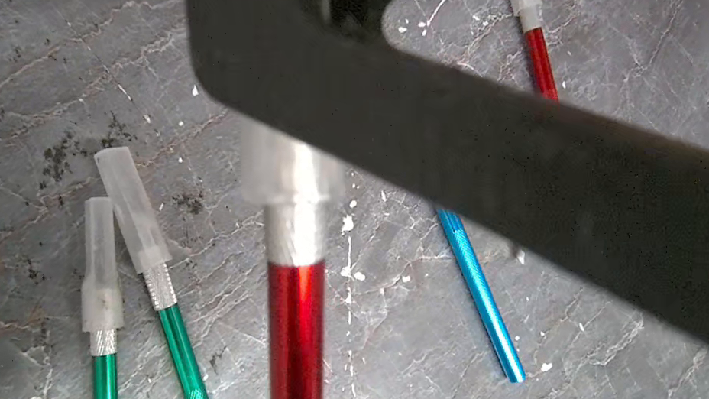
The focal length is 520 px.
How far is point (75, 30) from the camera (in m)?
0.180
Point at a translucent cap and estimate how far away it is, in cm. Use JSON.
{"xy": [115, 160], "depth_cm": 17.1}
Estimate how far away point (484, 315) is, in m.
0.217
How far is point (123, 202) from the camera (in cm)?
16.9
